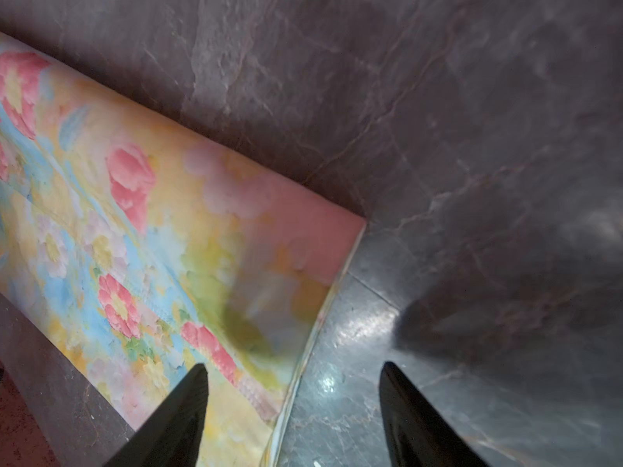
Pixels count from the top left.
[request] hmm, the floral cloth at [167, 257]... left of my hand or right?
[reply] left
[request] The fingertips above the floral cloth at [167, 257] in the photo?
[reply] no
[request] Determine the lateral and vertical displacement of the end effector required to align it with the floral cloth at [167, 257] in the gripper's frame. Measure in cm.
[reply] left: 4.8, up: 3.0
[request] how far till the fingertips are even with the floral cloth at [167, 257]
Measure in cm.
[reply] 2.8
